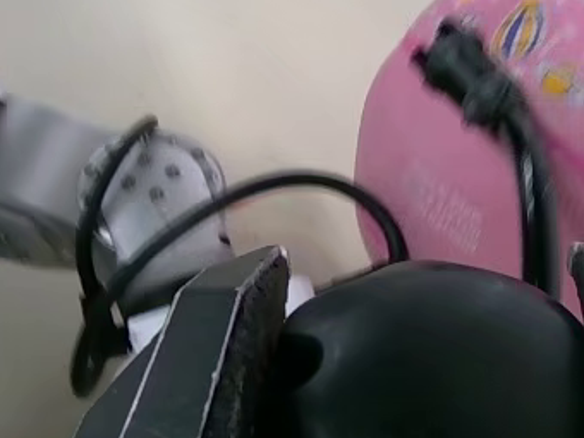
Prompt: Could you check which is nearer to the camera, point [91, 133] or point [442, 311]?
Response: point [442, 311]

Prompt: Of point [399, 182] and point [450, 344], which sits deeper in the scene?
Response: point [399, 182]

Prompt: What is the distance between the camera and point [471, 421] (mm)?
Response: 67

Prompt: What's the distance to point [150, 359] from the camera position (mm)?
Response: 69

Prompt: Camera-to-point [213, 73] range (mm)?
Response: 477

